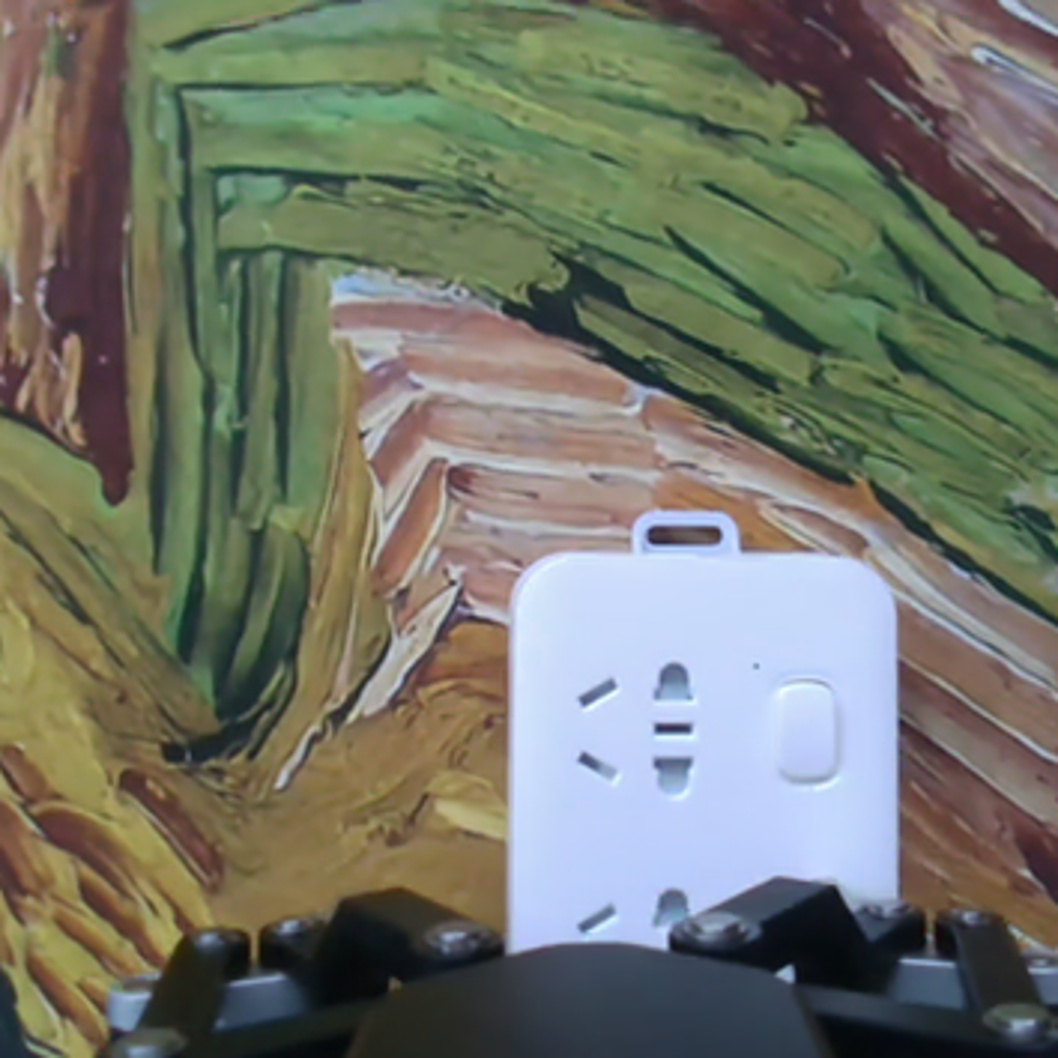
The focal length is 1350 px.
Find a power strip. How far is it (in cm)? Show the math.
Pixel: (703, 656)
Edges: (512, 733), (895, 728)
Apparent size = √((895 − 512)² + (733 − 728)²) = 383 px
Physical size ≈ 7.1 cm
Depth = focal length × physical size / apparent size = 1350 × 7.1 / 383 = 25.0 cm
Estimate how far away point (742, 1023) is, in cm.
10.9
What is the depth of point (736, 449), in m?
0.278
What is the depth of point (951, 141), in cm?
28.2
